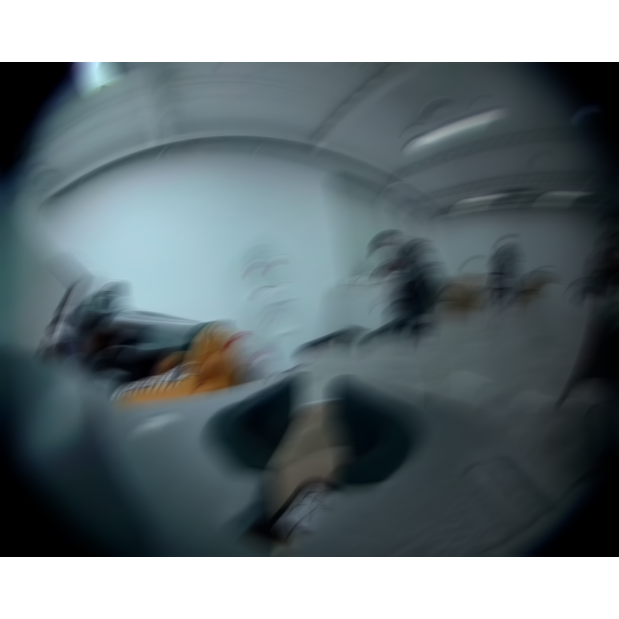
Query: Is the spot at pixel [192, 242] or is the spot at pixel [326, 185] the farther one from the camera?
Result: The spot at pixel [326, 185].
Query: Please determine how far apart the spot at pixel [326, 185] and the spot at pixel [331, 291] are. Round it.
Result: 1.5 meters.
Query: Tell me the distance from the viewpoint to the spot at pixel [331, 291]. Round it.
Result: 2.0 meters.
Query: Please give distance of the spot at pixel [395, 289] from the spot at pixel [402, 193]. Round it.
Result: 2.7 meters.
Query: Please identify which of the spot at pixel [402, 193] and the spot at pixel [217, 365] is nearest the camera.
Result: The spot at pixel [217, 365].
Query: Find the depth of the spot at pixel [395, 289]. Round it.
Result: 2.0 meters.
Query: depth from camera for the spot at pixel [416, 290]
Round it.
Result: 1.7 meters.
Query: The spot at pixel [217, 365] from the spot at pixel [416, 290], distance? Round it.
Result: 2.3 meters.
